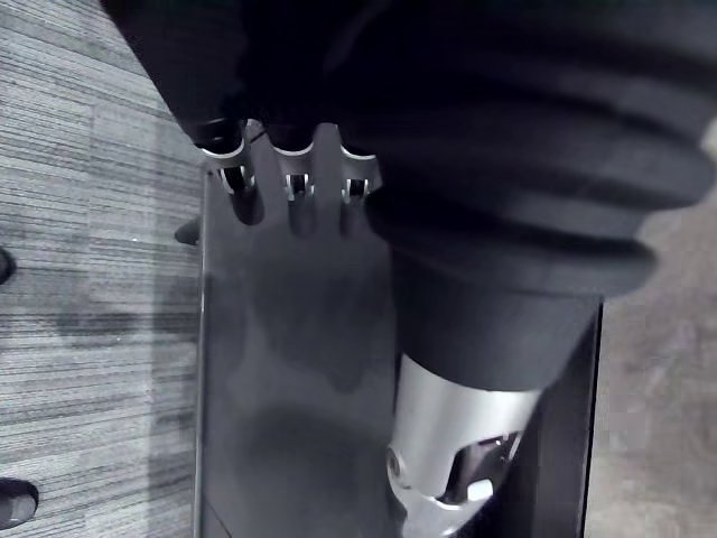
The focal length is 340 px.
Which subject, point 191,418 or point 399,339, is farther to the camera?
point 191,418

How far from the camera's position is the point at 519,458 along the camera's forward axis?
0.118 meters

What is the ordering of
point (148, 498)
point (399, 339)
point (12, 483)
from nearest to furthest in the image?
point (399, 339) → point (12, 483) → point (148, 498)

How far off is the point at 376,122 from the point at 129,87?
26.04 inches

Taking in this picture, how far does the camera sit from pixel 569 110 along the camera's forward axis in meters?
0.045

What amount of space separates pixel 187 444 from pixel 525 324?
715 millimetres

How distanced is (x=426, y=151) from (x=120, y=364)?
0.648 metres

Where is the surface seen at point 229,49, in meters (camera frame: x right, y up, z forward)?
(-0.025, 0.041, 0.061)

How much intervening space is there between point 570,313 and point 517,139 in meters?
0.034

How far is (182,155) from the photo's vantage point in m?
0.583

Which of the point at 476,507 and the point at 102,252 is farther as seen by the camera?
the point at 102,252

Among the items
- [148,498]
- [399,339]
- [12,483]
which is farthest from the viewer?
[148,498]

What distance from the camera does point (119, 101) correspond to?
1.718 feet

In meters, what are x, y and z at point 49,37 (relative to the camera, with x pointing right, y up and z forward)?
(-0.462, 0.348, 0.475)

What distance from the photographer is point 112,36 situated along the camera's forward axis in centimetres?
51.7

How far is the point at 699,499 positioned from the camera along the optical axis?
148mm

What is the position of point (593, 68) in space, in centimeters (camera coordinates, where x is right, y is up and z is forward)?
(2.8, 2.6, 4.1)

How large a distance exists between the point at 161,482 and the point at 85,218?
0.455 meters

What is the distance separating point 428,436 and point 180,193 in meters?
0.637

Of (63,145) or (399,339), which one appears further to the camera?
(63,145)

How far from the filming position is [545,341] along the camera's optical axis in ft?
0.212

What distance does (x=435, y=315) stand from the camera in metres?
0.066

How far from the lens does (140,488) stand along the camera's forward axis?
560mm
